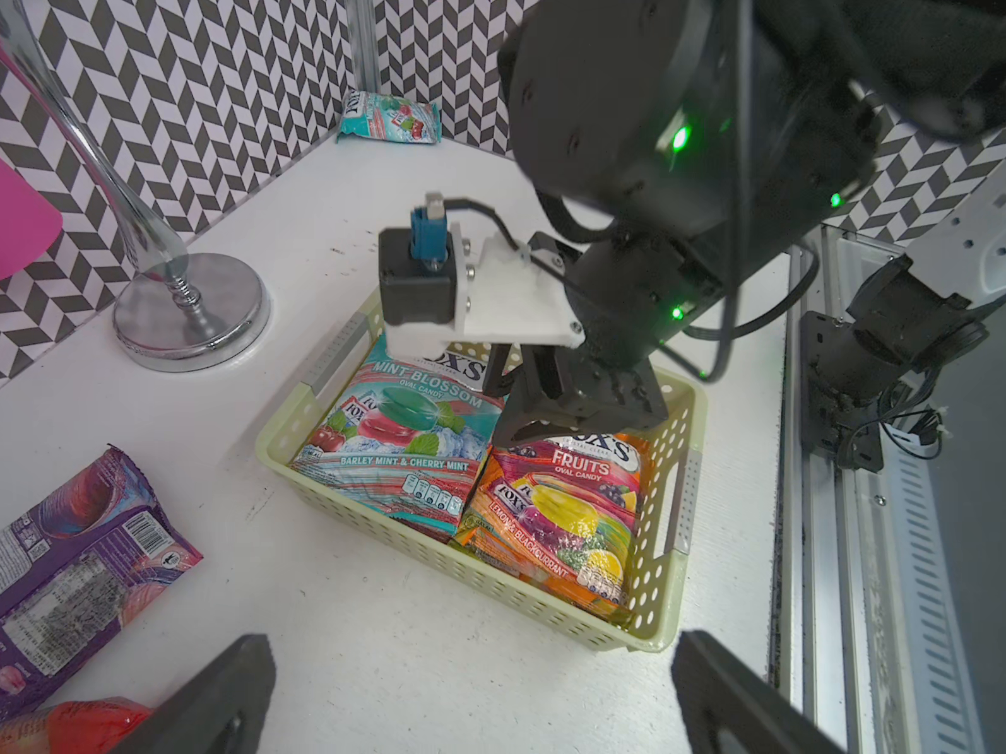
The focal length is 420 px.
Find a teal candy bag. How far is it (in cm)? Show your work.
Position in the image: (380, 116)
Opposite edges: (344, 112), (439, 123)
Apparent span = √((439 - 344)² + (123 - 112)²) = 96 px
Physical span ≈ 14.3 cm
Distance from the camera = focal length · physical span / apparent span = 420 · 14.3 / 96 = 62.6 cm
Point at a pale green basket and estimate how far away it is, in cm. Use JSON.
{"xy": [658, 573], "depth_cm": 27.4}
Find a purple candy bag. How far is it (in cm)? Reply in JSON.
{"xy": [6, 623], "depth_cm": 28.5}
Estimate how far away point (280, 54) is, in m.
0.55
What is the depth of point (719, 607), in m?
0.33
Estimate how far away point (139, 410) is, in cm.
39.6
